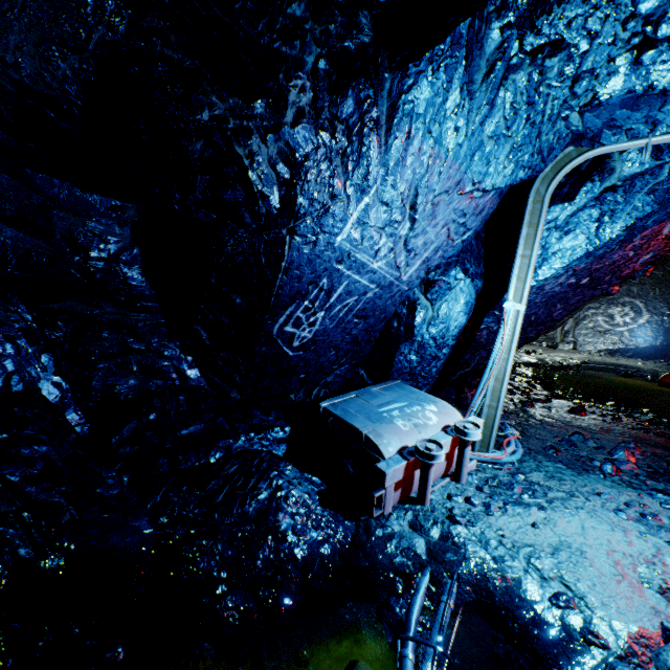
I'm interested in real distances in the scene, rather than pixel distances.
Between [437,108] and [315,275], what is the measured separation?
1.71 meters

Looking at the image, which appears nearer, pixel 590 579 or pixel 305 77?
pixel 305 77

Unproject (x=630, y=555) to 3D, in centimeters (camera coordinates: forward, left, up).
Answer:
(272, -240, -179)

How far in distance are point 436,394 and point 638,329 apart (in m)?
15.1

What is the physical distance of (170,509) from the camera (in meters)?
2.62

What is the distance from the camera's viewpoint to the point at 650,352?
15156 mm

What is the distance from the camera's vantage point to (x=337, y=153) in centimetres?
264

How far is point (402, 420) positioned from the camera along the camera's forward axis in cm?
355

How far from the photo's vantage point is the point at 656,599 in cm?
236

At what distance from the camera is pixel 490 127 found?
120 inches

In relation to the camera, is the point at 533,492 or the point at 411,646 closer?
the point at 411,646

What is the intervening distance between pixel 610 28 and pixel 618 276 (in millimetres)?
3137

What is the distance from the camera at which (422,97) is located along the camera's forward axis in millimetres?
2564

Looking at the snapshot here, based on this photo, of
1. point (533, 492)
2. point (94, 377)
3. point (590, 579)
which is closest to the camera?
point (590, 579)

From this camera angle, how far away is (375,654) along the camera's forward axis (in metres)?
1.94

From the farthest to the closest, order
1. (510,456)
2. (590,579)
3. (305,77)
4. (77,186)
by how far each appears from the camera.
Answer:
(510,456) → (77,186) → (590,579) → (305,77)

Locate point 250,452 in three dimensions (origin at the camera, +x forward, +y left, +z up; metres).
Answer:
(3.20, 0.81, -1.13)

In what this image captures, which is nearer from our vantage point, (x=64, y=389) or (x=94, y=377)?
(x=64, y=389)

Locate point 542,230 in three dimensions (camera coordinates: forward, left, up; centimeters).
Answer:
(401, -249, 125)

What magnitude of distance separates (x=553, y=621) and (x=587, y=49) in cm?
407

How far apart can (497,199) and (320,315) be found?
242 centimetres

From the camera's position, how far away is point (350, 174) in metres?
2.77

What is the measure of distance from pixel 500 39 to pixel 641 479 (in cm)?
483
